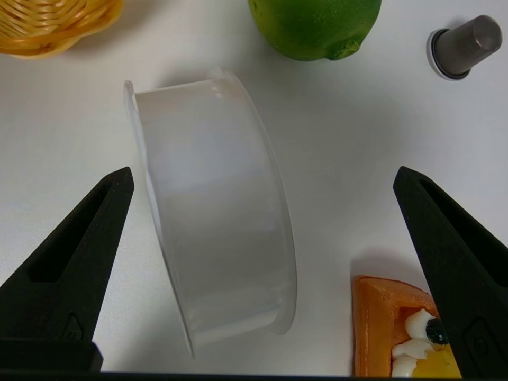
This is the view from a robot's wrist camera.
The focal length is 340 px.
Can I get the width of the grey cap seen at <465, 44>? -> approx. 28 mm
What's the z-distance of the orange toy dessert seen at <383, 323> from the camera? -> approx. 184 mm
